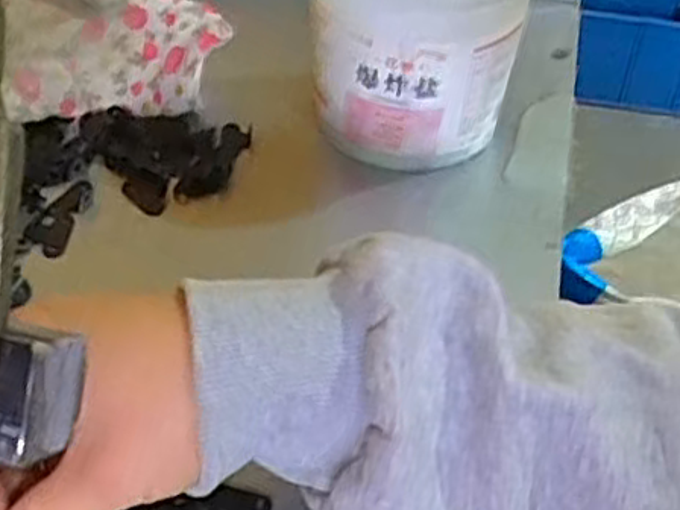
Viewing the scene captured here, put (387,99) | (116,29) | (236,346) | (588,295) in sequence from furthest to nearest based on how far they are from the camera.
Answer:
(588,295), (116,29), (387,99), (236,346)

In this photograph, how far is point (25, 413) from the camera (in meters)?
0.15

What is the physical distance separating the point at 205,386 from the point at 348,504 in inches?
2.32

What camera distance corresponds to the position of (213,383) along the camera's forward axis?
0.912 feet

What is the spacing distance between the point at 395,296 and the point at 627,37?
175.3 cm

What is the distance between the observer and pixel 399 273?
11.72 inches

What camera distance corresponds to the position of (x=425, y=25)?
440 mm

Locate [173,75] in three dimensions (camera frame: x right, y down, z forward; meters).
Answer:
(-0.090, -0.097, 0.517)

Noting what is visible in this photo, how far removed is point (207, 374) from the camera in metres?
0.28

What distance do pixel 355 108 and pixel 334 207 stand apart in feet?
0.17

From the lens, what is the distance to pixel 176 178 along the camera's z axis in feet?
1.62

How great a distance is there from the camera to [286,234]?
0.48m

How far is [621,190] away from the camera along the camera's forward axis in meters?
2.07

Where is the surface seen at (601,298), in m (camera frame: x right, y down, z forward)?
(0.200, 0.033, 0.723)

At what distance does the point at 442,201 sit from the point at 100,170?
0.18 metres

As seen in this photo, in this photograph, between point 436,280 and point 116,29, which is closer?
point 436,280

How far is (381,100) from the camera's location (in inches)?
18.83

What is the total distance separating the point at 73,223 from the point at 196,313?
207 mm

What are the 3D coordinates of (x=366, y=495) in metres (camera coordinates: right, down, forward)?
(0.008, 0.072, 0.283)

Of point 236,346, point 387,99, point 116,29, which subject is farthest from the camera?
point 116,29

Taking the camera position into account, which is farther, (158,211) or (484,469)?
(158,211)

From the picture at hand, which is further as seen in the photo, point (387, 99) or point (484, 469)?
point (387, 99)

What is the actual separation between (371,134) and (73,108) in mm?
165
